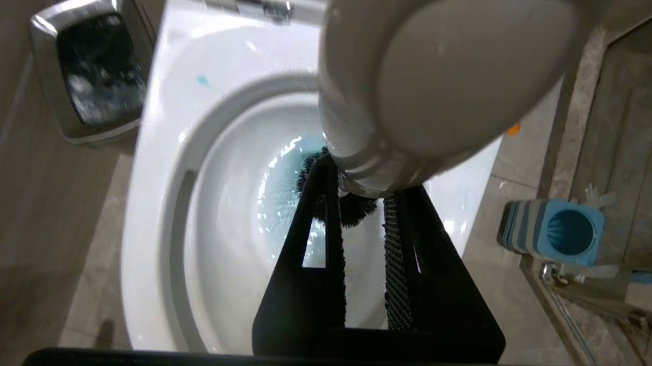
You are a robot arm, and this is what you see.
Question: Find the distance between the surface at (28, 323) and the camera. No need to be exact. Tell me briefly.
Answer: 69 cm.

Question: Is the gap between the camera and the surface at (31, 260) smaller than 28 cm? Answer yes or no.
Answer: No.

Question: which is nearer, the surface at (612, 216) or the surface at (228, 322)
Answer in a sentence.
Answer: The surface at (228, 322) is closer to the camera.

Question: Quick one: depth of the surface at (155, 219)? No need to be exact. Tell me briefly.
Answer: Depth: 38 cm.

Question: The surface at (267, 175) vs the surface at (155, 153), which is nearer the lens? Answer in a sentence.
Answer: It looks like the surface at (155, 153) is nearer.

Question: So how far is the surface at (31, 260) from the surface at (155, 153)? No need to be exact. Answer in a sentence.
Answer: I'd say 49 cm.

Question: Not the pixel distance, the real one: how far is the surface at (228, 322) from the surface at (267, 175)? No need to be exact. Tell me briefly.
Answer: 21 cm or so.

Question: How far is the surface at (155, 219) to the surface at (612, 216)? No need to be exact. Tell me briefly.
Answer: approx 84 cm

